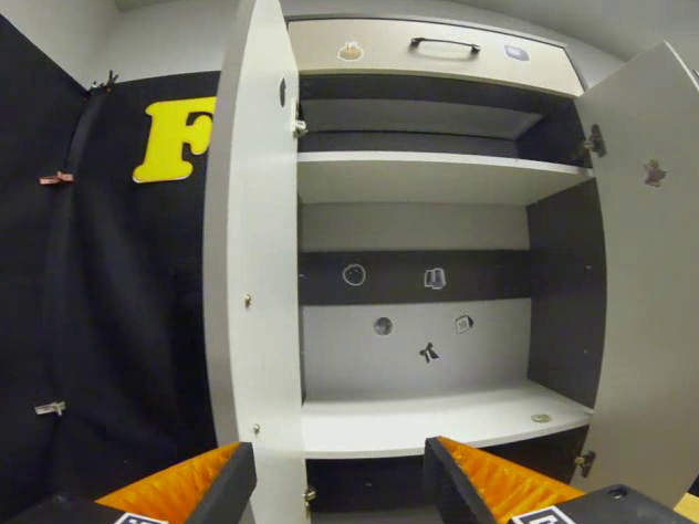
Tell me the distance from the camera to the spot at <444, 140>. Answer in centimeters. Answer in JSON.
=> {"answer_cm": 73.8}
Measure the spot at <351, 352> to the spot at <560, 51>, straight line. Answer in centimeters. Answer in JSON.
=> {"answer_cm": 82.3}
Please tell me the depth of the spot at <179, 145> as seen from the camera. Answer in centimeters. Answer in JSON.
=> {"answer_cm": 89.5}
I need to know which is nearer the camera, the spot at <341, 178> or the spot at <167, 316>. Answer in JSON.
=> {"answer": "spot at <341, 178>"}
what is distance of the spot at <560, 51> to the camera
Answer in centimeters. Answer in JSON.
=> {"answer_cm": 47.6}
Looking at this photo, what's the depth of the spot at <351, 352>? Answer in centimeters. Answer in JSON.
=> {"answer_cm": 71.3}
